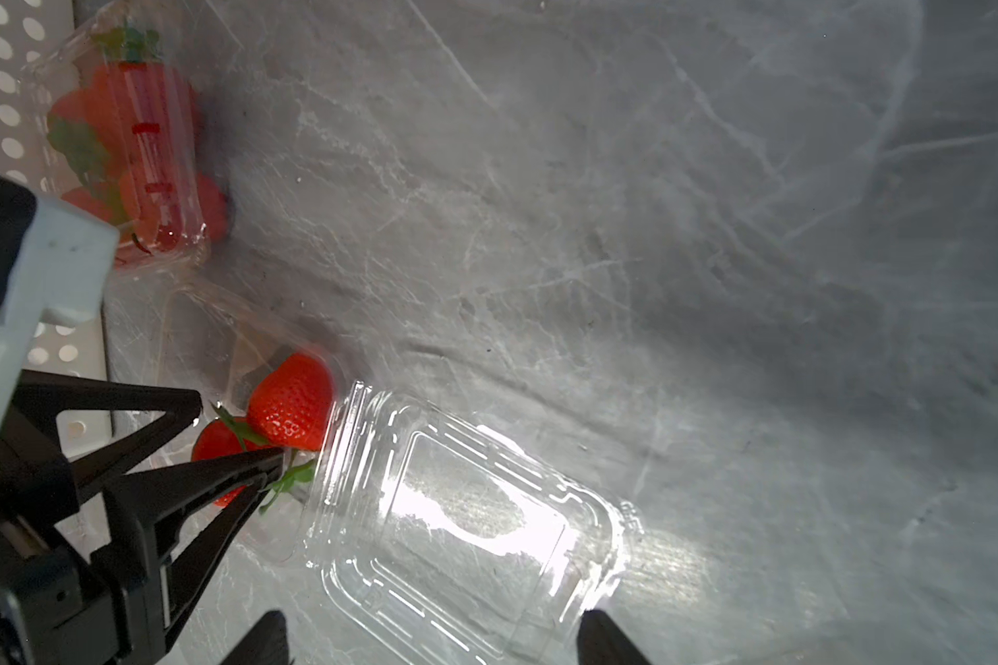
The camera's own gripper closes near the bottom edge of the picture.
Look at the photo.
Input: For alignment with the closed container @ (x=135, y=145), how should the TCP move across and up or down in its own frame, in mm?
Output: left: 129 millimetres / up: 88 millimetres
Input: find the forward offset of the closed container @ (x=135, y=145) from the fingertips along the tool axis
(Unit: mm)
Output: 147 millimetres
